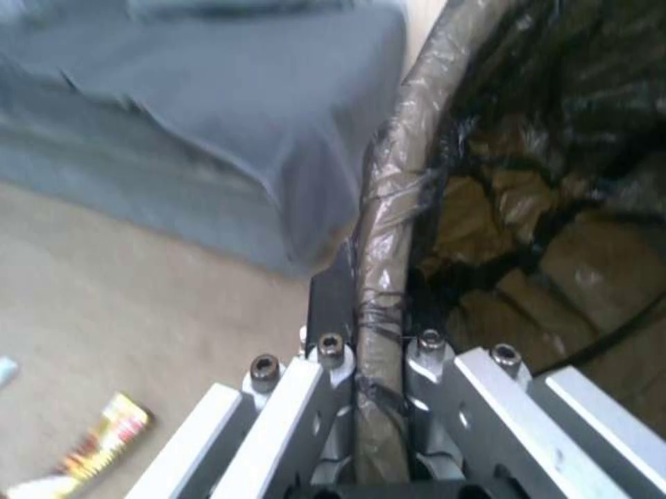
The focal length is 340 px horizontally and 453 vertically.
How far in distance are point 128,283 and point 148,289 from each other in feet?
0.18

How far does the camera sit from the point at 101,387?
1.879ft

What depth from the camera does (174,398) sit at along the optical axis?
0.56 metres

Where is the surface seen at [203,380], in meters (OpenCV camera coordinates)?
(-0.220, 0.163, 0.587)

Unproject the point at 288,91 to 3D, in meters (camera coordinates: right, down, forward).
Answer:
(-0.075, -0.215, 0.598)

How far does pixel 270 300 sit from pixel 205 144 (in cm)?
26.6

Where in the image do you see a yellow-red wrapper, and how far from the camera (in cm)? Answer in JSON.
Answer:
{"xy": [90, 447], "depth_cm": 48.9}

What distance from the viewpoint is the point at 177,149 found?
60.9cm

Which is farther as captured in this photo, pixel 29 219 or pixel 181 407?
pixel 29 219

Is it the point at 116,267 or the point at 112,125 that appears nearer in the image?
the point at 112,125

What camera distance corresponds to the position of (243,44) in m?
0.81

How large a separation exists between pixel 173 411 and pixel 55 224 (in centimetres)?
64.1

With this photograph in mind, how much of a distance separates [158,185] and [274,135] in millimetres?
376

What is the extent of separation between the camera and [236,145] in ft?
1.79

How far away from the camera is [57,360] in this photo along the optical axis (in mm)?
611

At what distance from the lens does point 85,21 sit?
41.11 inches

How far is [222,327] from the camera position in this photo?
26.10 inches

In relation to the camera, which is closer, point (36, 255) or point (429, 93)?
point (429, 93)
